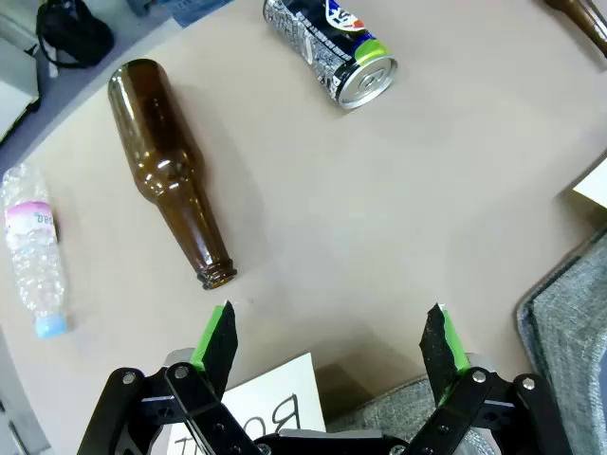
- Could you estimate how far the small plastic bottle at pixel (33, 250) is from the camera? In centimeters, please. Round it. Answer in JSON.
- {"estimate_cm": 25}
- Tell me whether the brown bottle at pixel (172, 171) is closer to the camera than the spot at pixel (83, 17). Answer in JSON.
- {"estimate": true}
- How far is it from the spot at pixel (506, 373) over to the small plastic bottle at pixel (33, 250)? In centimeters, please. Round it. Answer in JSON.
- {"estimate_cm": 42}
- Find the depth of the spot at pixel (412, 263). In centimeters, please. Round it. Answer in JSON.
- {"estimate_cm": 23}
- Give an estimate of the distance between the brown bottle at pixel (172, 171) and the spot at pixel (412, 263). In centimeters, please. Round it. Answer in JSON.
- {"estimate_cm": 18}
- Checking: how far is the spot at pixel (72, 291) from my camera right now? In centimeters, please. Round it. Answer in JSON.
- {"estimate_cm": 28}
